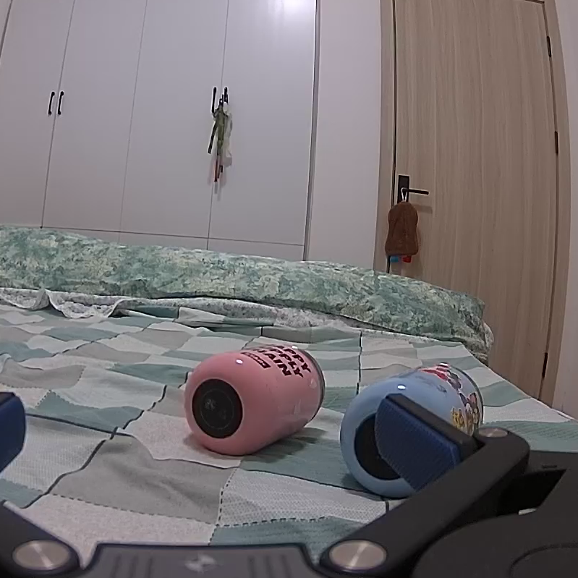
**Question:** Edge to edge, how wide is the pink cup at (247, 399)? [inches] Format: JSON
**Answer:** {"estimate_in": 3.0}

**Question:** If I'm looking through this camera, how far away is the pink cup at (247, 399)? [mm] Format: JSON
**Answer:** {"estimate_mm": 379}

